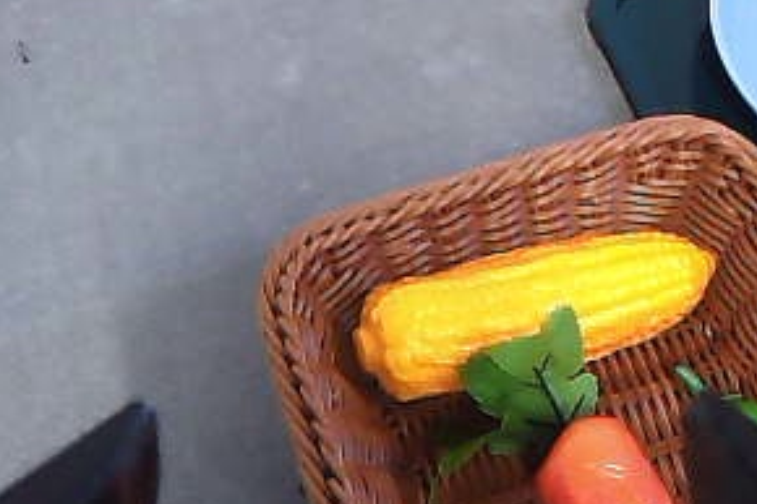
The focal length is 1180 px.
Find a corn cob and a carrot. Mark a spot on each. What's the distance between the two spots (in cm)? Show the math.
Corn cob: pixel (630, 285), depth: about 43.4 cm
Carrot: pixel (601, 489), depth: about 39.2 cm
Offset in the image plane: about 6.4 cm
Depth offset = 43.4 - 39.2 = 4.2 cm
Distance = sqrt(offset in the image plane^2 + depth offset^2) = sqrt(6.4^2 + 4.2^2) = 7.7 cm
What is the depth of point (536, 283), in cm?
42.8
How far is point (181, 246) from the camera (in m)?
0.516
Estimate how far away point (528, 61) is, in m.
0.567
